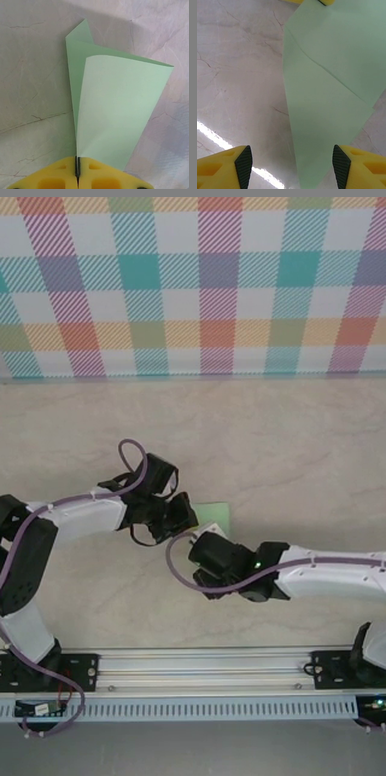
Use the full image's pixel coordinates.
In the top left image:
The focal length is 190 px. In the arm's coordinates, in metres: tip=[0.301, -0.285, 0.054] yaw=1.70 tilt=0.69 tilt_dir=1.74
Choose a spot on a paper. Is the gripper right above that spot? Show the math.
Paper: at (117, 111)
Where the gripper would land: (42, 135)
Offset right in the image ≈ 0.044 m
Offset up in the image ≈ 0.011 m
Image right, in the arm's axes = (cos(yaw), sin(yaw)) = (cos(1.70), sin(1.70)) = (-0.129, 0.992)
Image up, in the arm's axes = (-sin(yaw), cos(yaw)) = (-0.992, -0.129)
Move = offset right · image right + offset up · image up = 0.044 · (-0.129, 0.992) + 0.011 · (-0.992, -0.129) = (-0.017, 0.042) m
New position = tip + move = (0.301, -0.285) + (-0.017, 0.042) = (0.284, -0.243) m
Length of the move = √((-0.017)² + 0.042²) = 0.045 m
Lined up (within 0.02 m)? 0.045 ≥ 0.02, so no
